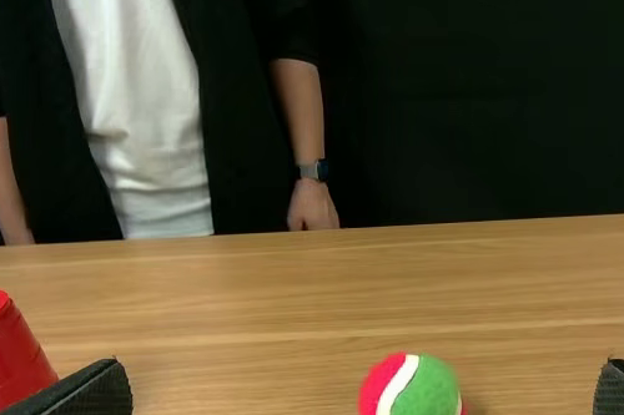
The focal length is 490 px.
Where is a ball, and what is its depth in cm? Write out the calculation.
Position in the image: (411, 401)
Opposite edges: (358, 404), (464, 414)
Span in pixels = √((464 - 358)² + (414 - 404)²) = 106 px
Physical span ≈ 6.3 cm
Distance = focal length · physical span / span in pixels = 490 · 6.3 / 106 = 29.1 cm
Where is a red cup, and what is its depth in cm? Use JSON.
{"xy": [9, 364], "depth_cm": 29.9}
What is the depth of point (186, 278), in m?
0.552
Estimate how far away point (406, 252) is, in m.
0.573
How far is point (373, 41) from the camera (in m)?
0.753
